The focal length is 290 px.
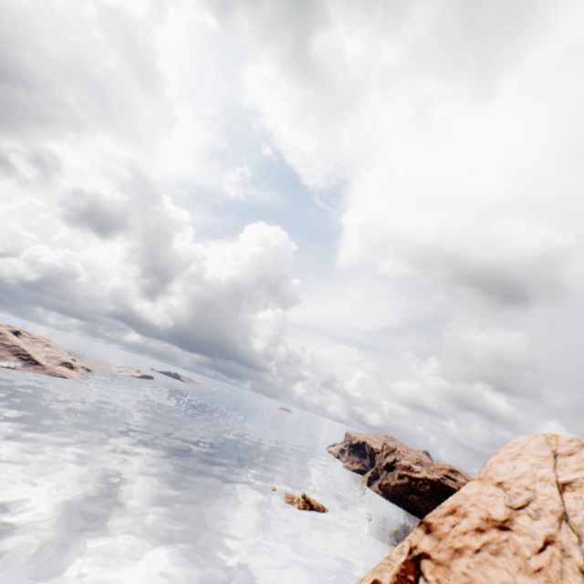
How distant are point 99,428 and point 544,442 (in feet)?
287

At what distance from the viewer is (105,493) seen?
4359 cm

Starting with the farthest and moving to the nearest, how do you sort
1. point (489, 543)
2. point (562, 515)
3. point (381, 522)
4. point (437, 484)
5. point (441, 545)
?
point (437, 484) > point (381, 522) > point (441, 545) > point (489, 543) > point (562, 515)

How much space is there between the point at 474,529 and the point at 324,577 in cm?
2120

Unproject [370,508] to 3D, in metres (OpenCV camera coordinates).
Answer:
(20.85, 57.24, 77.12)

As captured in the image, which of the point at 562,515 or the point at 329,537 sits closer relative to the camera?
the point at 562,515

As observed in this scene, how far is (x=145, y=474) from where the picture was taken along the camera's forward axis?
54.2m

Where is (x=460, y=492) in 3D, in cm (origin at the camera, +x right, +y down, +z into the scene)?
(2454, 2920, 4256)

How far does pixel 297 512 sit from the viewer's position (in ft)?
195

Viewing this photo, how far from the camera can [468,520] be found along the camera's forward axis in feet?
127

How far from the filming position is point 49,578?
2670cm

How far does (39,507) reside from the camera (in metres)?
35.8

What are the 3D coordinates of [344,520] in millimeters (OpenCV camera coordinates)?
(11365, 49513, 63250)

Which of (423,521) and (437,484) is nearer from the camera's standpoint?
(423,521)

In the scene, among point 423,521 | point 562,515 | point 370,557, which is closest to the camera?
point 562,515

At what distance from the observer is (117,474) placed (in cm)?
5069

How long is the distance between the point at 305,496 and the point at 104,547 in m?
43.1

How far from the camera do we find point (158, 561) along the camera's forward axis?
109 ft

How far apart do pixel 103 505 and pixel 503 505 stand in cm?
5346

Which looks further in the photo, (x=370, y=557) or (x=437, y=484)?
(x=437, y=484)

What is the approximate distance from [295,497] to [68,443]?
47644 millimetres

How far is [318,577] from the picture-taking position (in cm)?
4022

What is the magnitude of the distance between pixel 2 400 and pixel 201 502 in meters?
55.8
